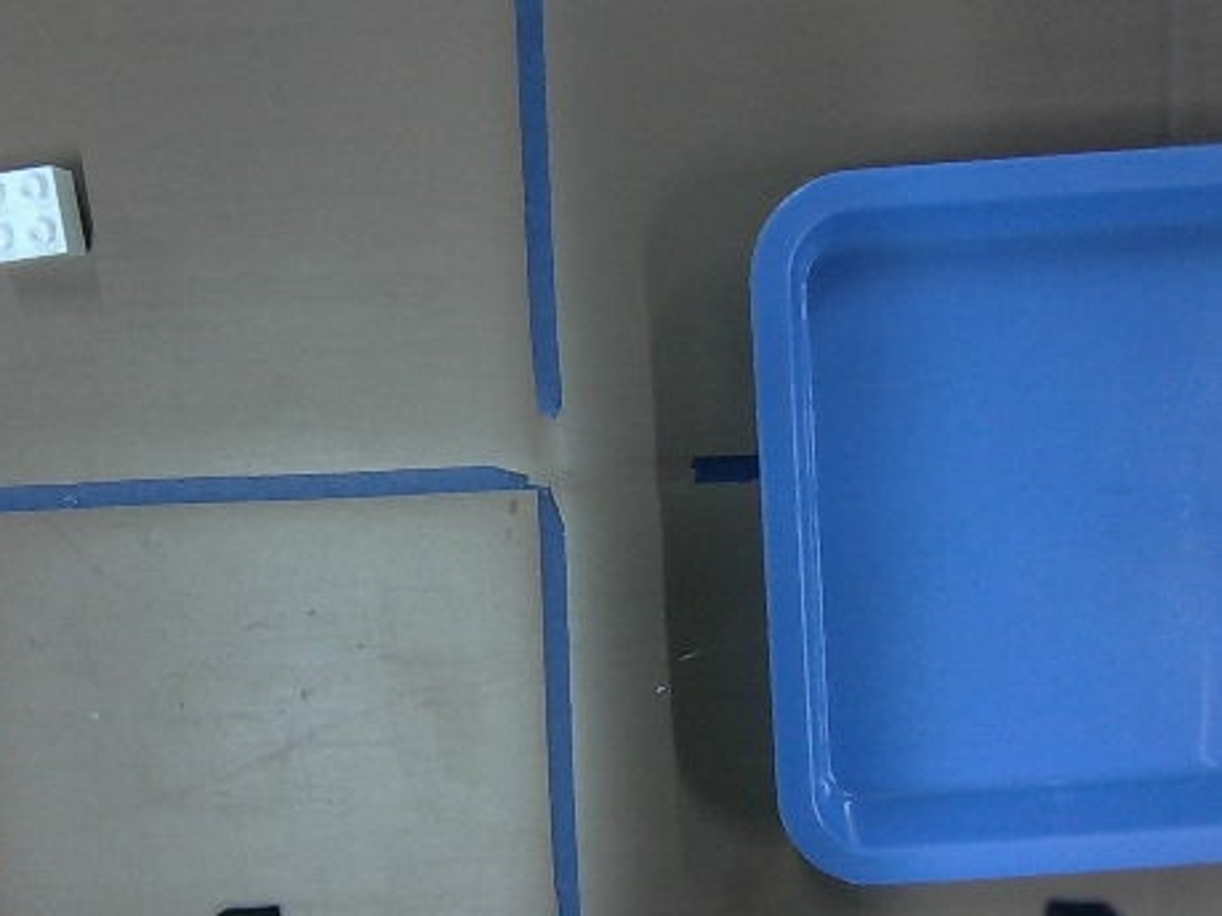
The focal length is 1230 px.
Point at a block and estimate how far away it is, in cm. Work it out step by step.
Position in the image: (25, 209)
Endpoints: (20, 171), (34, 258)
Span in pixels = sqrt((34 - 20)^2 + (258 - 171)^2) = 88 px
True span ≈ 3.2 cm
Distance from the camera = focal length * true span / span in pixels = 1230 * 3.2 / 88 = 44.7 cm
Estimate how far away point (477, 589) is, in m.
0.488
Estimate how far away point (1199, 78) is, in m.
0.460
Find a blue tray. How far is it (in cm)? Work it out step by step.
Position in the image: (1090, 403)
Endpoints: (1081, 159), (1119, 866)
Span in pixels = sqrt((1119 - 1081)^2 + (866 - 159)^2) = 708 px
True span ≈ 25.9 cm
Distance from the camera = focal length * true span / span in pixels = 1230 * 25.9 / 708 = 45.0 cm
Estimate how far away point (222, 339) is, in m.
0.477
